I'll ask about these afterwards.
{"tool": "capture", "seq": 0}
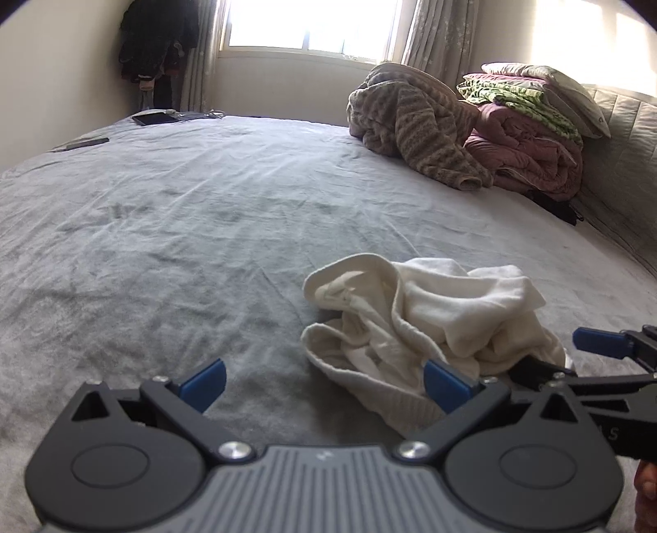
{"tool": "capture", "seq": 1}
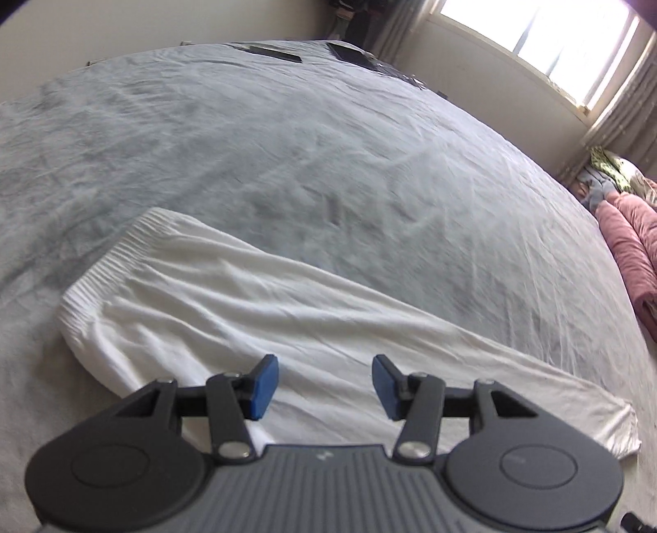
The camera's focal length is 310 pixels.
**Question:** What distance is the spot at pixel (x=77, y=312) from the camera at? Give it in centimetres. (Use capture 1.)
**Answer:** 13.7 cm.

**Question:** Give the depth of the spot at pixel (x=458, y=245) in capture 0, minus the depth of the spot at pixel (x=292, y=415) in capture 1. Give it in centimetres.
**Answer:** 22.2 cm.

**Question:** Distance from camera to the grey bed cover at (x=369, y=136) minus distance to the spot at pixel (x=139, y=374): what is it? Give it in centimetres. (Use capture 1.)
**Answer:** 31.4 cm.

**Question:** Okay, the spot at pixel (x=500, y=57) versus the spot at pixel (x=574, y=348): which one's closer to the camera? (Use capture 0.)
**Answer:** The spot at pixel (x=574, y=348).

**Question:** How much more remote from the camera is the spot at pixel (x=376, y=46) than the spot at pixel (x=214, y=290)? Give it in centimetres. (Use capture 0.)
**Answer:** 171.0 cm.

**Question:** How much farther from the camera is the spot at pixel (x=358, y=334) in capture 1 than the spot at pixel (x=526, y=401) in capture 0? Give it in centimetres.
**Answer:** 13.2 cm.

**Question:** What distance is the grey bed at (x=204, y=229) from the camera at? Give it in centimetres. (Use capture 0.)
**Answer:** 30.7 cm.

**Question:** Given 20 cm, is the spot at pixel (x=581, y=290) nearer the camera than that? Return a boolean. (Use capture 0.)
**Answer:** False

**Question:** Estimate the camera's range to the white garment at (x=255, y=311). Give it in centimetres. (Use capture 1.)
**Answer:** 18.8 cm.

